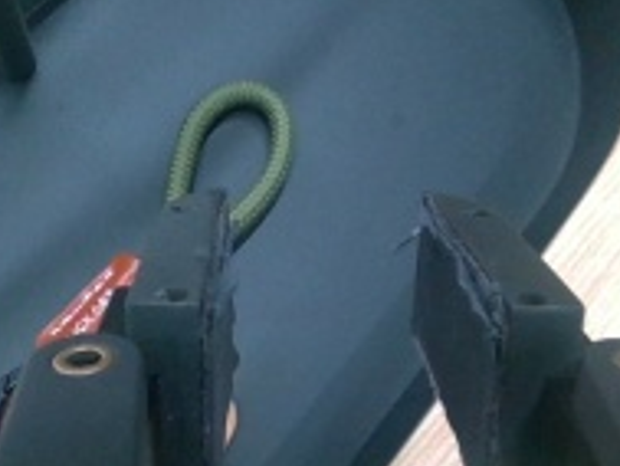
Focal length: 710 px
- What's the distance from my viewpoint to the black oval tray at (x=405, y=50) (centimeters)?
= 22.3
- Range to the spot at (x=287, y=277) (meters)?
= 0.196
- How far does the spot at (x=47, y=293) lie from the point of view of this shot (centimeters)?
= 18.3
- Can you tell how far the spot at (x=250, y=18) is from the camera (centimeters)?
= 21.7
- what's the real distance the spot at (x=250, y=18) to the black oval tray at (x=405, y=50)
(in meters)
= 0.048
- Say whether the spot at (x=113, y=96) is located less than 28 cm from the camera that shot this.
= yes
